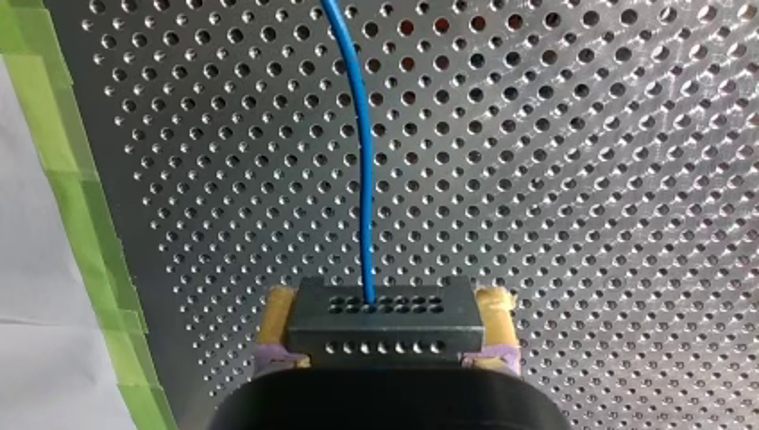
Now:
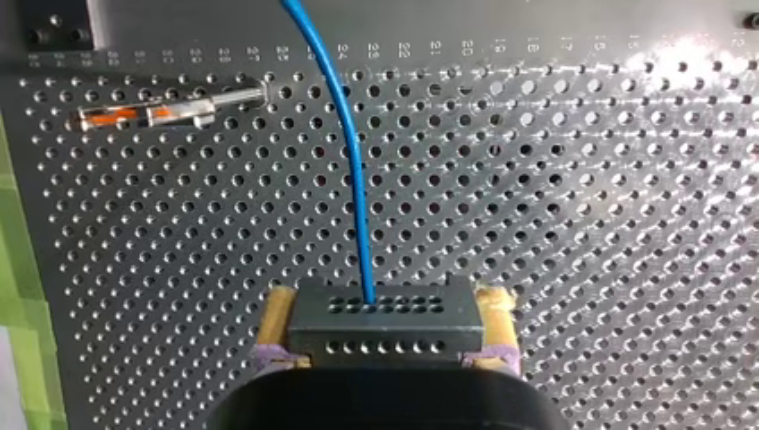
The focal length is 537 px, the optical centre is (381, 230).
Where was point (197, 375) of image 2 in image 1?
[262, 105]
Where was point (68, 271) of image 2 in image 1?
out of view
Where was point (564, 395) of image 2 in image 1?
[757, 94]
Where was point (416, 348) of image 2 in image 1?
moved
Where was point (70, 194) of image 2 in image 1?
out of view
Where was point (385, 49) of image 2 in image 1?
out of view
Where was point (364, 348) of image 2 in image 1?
moved
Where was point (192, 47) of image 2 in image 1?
out of view
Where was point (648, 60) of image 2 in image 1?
out of view
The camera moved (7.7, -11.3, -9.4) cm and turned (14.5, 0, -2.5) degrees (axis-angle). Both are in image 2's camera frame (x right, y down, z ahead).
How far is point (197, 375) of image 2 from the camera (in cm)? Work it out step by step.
Same point in image 1: (262, 105)
Lens distortion: small
Without the rotation = (262, 105) rotated by (-14.5, 0, 2.5) degrees = (268, 238)
Disparity in y = 238 − 375 = -137 px
Pixels from centre = 238 − 230 = 8 px
Depth = (focal length × move down − pixels from centre × move ahead) / disparity = (537 × (-11.3) − 8 × (-9.4)) / (-137) = (-6068.1 − (-75.2)) / (-137) = -5992.9 / (-137) = 43.7 cm
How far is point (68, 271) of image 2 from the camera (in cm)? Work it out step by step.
Same point in image 1: out of view, so can't triangulate
Depth ≈ 42.7 cm
